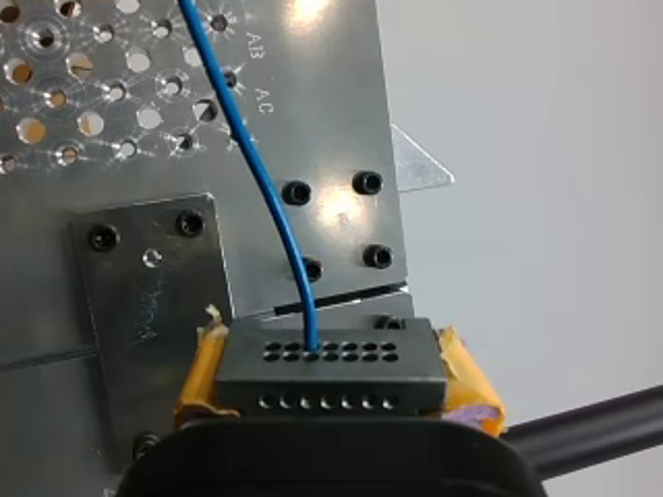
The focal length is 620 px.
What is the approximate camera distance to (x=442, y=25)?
0.946 feet

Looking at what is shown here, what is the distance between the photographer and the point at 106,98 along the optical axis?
220mm

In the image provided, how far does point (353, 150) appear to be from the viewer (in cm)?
24.8

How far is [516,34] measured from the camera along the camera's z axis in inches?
11.82

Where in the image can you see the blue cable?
[276, 208]

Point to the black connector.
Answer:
(332,365)

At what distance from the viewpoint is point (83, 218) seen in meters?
0.218

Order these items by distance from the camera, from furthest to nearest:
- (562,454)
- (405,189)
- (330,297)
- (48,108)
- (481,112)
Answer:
(562,454) > (481,112) > (405,189) > (330,297) > (48,108)

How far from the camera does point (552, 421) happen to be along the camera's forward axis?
1.084 feet

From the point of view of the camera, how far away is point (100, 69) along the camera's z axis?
0.219 meters

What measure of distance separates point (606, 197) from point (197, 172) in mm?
212

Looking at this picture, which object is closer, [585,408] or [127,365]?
[127,365]

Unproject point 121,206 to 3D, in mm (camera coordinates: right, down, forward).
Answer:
(-76, -15, 225)

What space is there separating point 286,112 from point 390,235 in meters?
0.064

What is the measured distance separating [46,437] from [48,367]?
0.086 feet

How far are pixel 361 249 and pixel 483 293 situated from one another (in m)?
0.089

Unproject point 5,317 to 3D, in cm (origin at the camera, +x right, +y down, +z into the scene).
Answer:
(-11.4, 2.4, 21.7)

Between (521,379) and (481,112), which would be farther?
(521,379)

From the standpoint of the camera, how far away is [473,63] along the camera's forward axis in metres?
0.295
